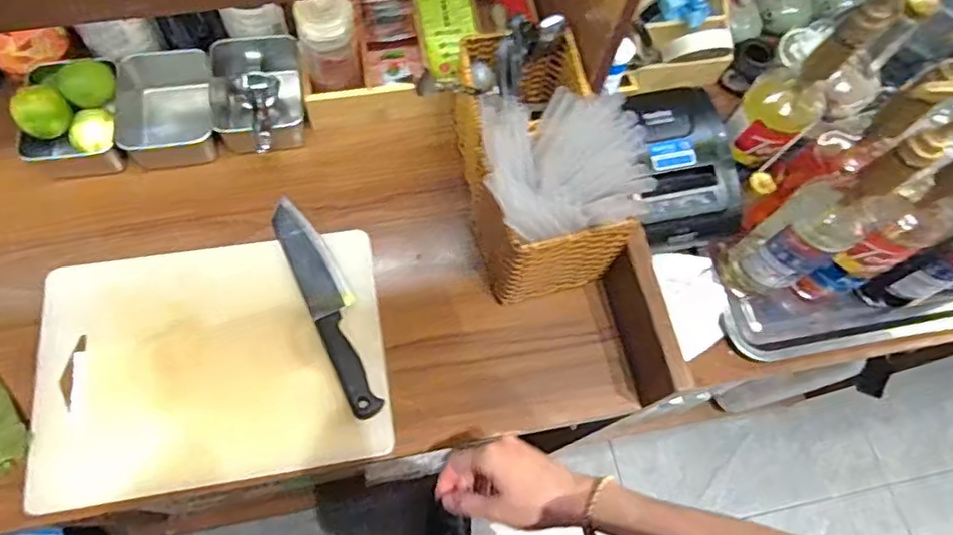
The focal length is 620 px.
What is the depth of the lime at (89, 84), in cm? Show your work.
Edge pixels: (54, 83), (117, 83)
True size parallel to the image plane ≈ 7.1 cm
Apparent size = 117 - 54 = 63 px
Distance = focal length * true size / apparent size = 620 * 7.1 / 63 = 69.9 cm
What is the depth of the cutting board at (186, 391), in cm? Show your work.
Edge pixels: (32, 394), (384, 349)
True size parallel to the image plane ≈ 37.0 cm
Apparent size = sqrt((384 - 32)^2 + (394 - 349)^2) = 355 px
Distance = focal length * true size / apparent size = 620 * 37.0 / 355 = 64.6 cm
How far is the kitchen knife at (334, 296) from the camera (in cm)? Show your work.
Edge pixels: (284, 199), (378, 414)
True size parallel to the image plane ≈ 25.4 cm
Apparent size = sqrt((378 - 284)^2 + (414 - 199)^2) = 235 px
Distance = focal length * true size / apparent size = 620 * 25.4 / 235 = 67.0 cm
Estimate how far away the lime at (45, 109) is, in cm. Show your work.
Edge pixels: (9, 112), (73, 112)
True size parallel to the image plane ≈ 7.2 cm
Apparent size = 73 - 9 = 64 px
Distance = focal length * true size / apparent size = 620 * 7.2 / 64 = 69.8 cm
